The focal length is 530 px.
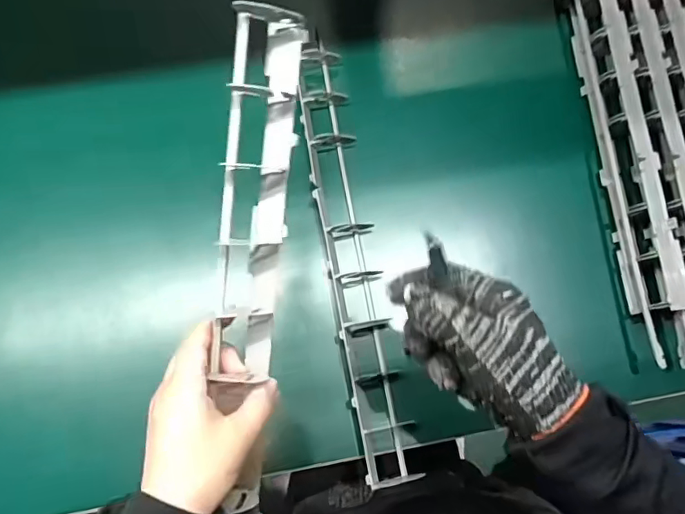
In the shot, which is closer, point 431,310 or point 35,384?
point 431,310

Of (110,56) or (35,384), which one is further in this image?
(110,56)

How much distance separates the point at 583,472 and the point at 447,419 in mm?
202

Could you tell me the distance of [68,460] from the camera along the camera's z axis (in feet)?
2.148

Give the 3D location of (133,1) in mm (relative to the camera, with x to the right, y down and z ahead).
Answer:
(-282, -344, 734)

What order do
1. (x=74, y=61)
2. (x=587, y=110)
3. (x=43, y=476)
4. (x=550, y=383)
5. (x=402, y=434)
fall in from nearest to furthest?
(x=550, y=383)
(x=402, y=434)
(x=587, y=110)
(x=43, y=476)
(x=74, y=61)

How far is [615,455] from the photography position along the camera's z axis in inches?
11.36

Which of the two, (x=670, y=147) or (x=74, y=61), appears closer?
(x=670, y=147)

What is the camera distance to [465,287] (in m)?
0.332

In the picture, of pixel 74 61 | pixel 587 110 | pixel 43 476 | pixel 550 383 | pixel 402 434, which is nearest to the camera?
pixel 550 383

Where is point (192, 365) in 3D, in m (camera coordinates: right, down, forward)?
(-0.096, 0.070, 0.339)

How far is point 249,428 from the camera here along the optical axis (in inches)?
13.45

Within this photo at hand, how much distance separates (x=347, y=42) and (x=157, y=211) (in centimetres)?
37.3

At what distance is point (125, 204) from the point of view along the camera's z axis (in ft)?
2.472

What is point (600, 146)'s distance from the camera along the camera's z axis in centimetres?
53.4

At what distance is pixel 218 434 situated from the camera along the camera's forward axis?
1.080 ft

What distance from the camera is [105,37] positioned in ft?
2.393

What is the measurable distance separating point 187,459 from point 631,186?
48.2 cm

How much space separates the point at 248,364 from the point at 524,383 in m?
0.185

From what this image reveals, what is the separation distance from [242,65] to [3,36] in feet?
1.588

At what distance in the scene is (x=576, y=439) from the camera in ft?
0.968

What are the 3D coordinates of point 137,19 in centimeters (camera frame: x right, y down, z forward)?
(-28.1, -32.4, 74.3)

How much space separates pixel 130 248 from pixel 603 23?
641 millimetres
